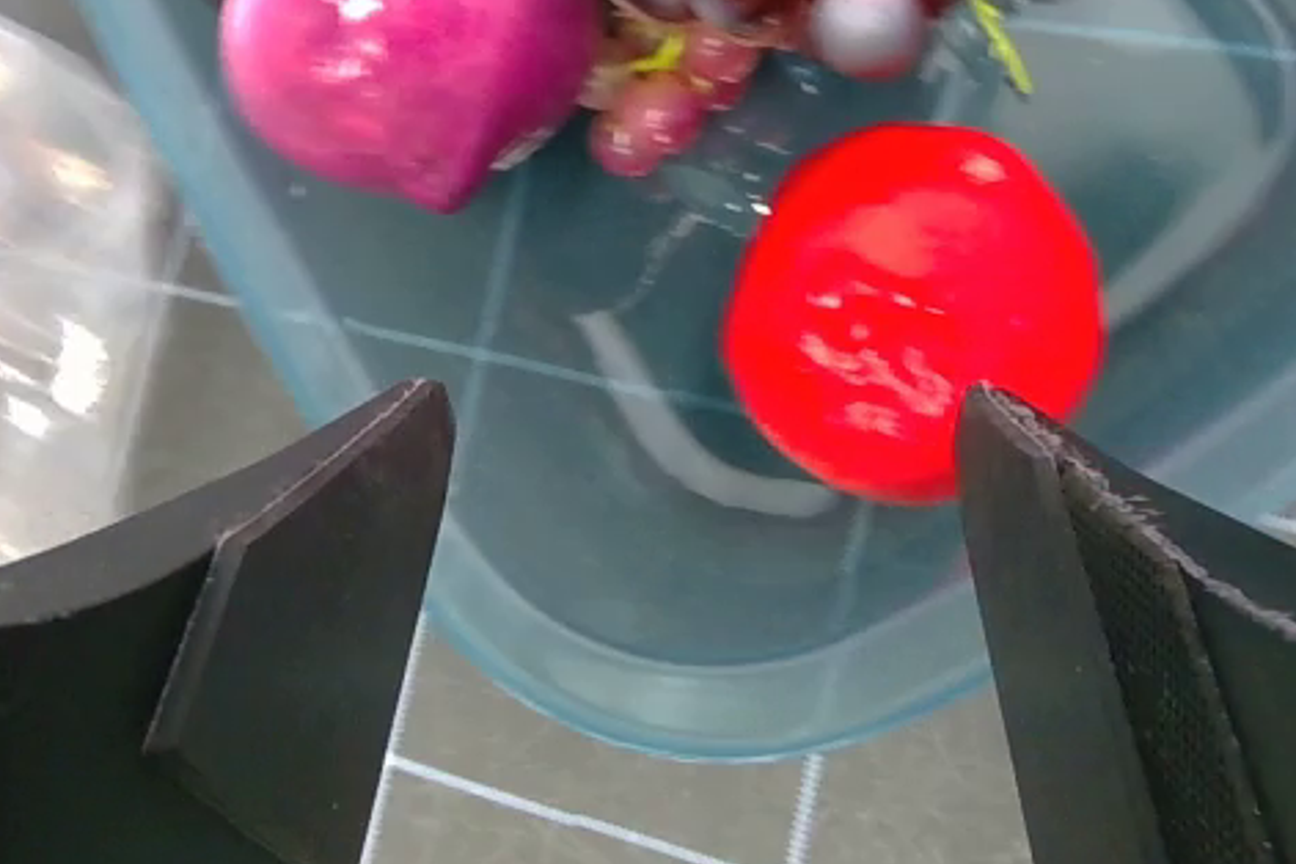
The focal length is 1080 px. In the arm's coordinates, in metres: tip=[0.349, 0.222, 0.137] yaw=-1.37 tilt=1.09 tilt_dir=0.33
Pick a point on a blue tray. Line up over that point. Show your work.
Blue tray: at (659, 692)
Where the gripper would land: (783, 444)
Error right in the image ≈ -0.018 m
Error up in the image ≈ -0.043 m
Image right, in the arm's axes = (cos(yaw), sin(yaw)) = (cos(-1.37), sin(-1.37)) = (0.199, -0.980)
Image up, in the arm's axes = (-sin(yaw), cos(yaw)) = (0.980, 0.199)
Move = error right × image right + error up × image up = -0.018 × (0.199, -0.980) + (-0.043) × (0.980, 0.199) = (-0.046, 0.009) m
New position = tip + move = (0.349, 0.222) + (-0.046, 0.009) = (0.303, 0.231) m
Length of the move = √((-0.046)² + 0.009²) = 0.047 m
Lined up before the move (within 0.02 m)? 0.047 ≥ 0.02, so no
